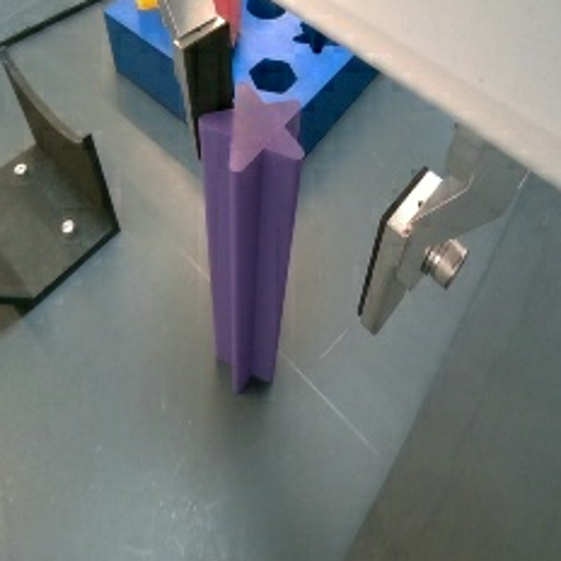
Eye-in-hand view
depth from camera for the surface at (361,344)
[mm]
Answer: 282
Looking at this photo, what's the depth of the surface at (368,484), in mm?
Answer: 237
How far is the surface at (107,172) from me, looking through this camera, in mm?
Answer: 345
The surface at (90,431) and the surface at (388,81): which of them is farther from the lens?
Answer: surface at (388,81)
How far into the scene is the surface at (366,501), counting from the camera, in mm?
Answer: 233
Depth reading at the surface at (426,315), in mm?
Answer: 298
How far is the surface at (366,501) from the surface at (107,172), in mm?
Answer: 300
